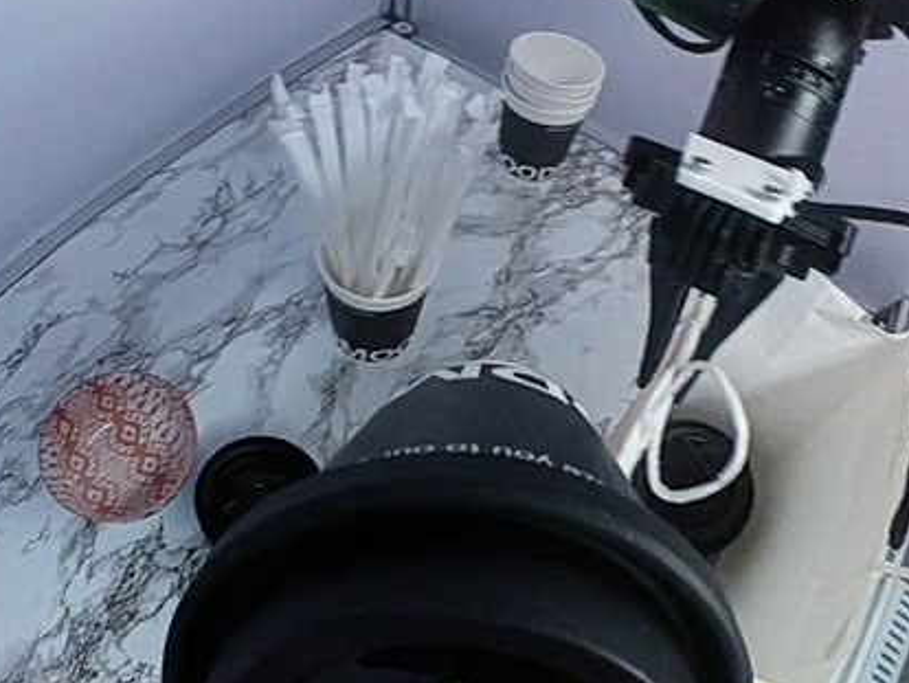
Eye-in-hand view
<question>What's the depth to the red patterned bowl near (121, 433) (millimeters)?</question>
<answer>Approximately 530 millimeters.</answer>
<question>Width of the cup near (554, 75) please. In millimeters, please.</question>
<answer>Approximately 76 millimeters.</answer>
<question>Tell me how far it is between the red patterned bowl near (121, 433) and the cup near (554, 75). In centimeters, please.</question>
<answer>Approximately 47.5 centimeters.</answer>
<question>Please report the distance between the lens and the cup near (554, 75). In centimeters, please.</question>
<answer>Approximately 62.4 centimeters.</answer>
